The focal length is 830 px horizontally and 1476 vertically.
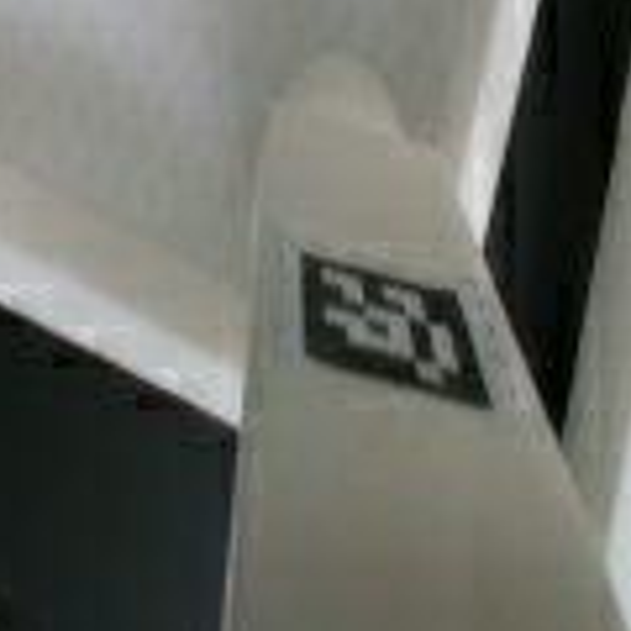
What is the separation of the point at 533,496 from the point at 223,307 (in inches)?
4.03

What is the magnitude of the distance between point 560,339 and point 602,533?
0.095 feet

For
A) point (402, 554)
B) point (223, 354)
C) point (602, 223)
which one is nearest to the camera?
point (402, 554)

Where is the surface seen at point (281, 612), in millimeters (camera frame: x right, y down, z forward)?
(-3, 13, 66)

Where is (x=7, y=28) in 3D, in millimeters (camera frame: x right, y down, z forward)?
(-63, -33, 170)

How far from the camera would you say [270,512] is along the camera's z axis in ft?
0.24

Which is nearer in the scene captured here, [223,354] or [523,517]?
[523,517]

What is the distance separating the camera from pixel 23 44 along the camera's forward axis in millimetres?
171

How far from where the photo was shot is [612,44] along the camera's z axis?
17.5 cm

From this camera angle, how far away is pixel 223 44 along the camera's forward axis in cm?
17.2

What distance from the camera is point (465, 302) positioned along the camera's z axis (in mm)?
107

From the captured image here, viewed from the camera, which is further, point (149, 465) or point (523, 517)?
point (149, 465)

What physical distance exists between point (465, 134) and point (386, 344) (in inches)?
2.51

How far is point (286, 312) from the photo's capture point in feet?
0.32

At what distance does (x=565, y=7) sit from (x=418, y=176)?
2.20 inches

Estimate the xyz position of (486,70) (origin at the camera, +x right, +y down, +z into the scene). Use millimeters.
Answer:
(30, -24, 145)

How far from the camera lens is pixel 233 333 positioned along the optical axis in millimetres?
169

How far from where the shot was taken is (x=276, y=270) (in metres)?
0.10

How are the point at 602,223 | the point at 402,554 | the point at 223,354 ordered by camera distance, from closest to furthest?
the point at 402,554 < the point at 223,354 < the point at 602,223

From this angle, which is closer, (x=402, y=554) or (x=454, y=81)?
(x=402, y=554)

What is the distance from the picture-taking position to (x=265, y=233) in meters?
0.11
